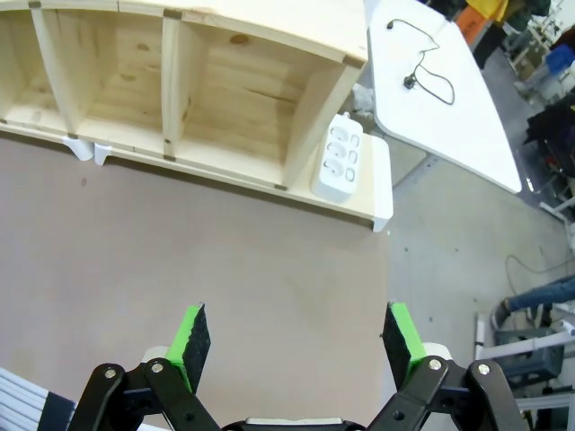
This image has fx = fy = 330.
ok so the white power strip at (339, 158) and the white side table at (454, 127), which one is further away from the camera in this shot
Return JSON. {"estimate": "white side table"}
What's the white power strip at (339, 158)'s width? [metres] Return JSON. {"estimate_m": 0.072}
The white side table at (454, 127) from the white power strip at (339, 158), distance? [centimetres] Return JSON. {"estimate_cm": 59.6}
